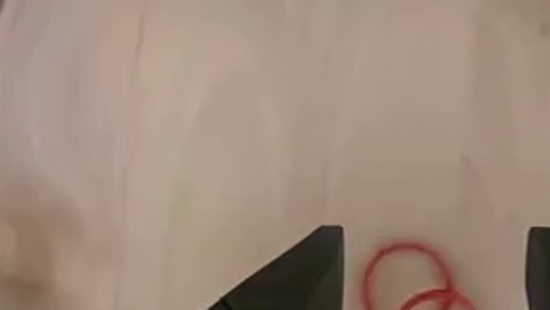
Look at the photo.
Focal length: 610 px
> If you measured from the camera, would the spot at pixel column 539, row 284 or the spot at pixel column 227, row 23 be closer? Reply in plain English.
The spot at pixel column 539, row 284, by the look of it.
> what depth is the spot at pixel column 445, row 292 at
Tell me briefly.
Approximately 16.8 centimetres.
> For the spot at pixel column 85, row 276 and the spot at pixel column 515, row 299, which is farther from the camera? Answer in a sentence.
I'd go with the spot at pixel column 85, row 276.
